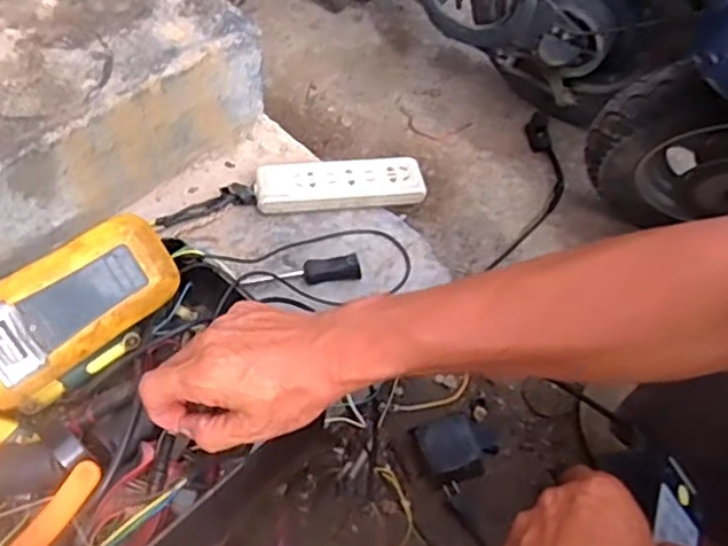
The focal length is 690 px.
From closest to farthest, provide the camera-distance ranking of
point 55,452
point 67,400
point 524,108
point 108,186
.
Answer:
point 55,452 → point 67,400 → point 108,186 → point 524,108

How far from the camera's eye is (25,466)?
476 mm

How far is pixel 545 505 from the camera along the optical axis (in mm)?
388

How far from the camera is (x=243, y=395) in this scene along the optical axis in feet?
1.381

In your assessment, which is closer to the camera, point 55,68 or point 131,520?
point 131,520

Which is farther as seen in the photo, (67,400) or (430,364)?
(67,400)

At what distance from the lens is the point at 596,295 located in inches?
15.20

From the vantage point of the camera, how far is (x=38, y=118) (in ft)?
2.012

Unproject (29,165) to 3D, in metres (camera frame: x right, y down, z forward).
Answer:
(-0.305, -0.098, 0.600)

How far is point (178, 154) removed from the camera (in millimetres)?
741

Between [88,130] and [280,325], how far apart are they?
0.321 meters

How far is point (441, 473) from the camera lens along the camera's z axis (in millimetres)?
827

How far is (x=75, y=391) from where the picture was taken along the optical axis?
54.6cm

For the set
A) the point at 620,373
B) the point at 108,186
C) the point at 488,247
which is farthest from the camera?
the point at 488,247

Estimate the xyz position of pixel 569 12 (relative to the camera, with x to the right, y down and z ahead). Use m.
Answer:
(0.295, -0.379, 1.027)

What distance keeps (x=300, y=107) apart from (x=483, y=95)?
33.3 cm

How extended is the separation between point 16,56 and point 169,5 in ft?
0.562

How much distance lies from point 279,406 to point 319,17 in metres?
1.100

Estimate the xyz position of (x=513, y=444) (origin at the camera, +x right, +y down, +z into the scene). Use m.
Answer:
(0.185, 0.215, 0.882)

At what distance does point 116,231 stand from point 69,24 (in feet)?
0.967

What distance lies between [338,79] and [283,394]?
0.921 meters

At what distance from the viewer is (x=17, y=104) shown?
0.621 metres

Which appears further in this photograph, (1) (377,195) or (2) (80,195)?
(1) (377,195)
